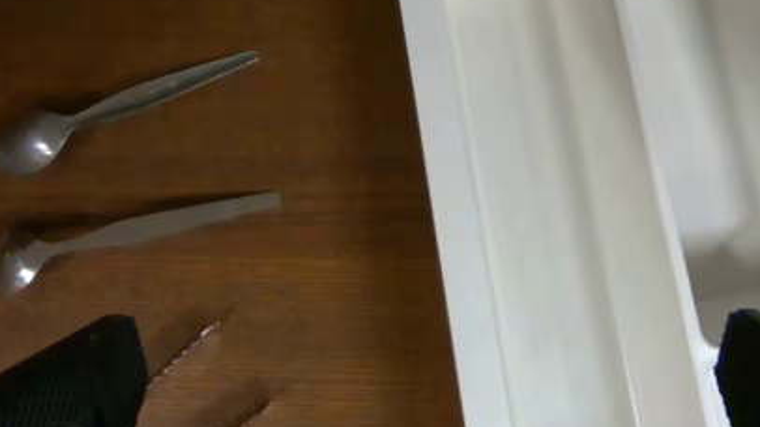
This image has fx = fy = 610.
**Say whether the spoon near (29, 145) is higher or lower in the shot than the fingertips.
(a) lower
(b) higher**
b

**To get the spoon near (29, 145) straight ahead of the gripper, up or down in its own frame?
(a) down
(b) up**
a

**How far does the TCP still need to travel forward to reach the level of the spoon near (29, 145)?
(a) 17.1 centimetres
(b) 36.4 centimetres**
a

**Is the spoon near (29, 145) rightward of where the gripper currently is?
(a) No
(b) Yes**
a

